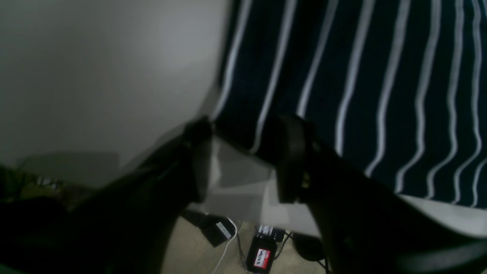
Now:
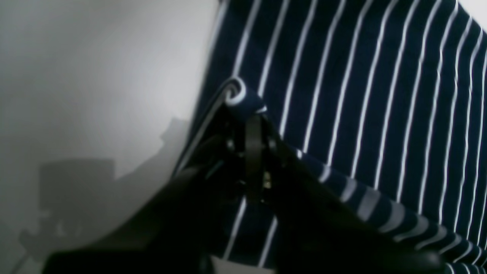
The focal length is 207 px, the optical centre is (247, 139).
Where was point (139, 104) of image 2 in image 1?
out of view
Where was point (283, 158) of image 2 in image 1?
on the gripper
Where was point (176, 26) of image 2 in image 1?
out of view
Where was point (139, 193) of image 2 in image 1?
out of view
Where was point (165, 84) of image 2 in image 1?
out of view
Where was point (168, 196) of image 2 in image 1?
on the gripper
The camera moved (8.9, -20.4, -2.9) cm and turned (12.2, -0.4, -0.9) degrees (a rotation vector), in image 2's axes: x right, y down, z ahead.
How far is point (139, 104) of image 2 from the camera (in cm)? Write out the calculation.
Match in image 1: out of view, so can't triangulate
Depth by eye ≈ 17.4 cm
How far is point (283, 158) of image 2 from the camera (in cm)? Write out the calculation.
Match in image 1: it moves with the camera, so can't triangulate
Depth by eye ≈ 8.2 cm
